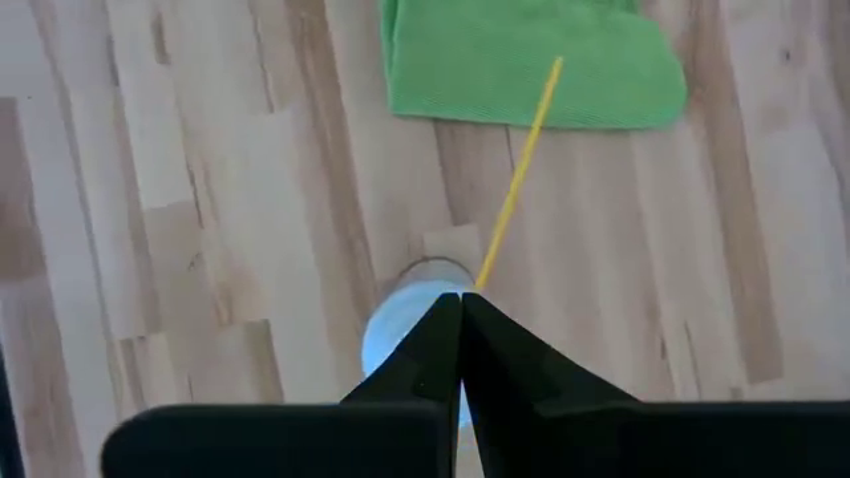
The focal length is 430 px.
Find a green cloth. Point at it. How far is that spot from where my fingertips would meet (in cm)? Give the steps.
Where the fingertips would meet: pixel (464, 314), depth ≈ 10.9 cm
Green cloth: pixel (470, 48), depth ≈ 32.6 cm
Ahead = object depth - fingertip depth = 32.6 - 10.9 = 21.7 cm
Right of the fingertips ≈ 2.6 cm
Down from the fingertips ≈ -16.4 cm
Straight-line distance = √(ahead² + right² + down²) = √(21.7² + 2.6² + (-16.4)²) = 27.3 cm
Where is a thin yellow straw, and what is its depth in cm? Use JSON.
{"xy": [509, 206], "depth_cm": 34.3}
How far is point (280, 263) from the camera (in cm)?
35.1
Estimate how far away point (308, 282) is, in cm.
35.0
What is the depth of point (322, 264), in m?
0.35
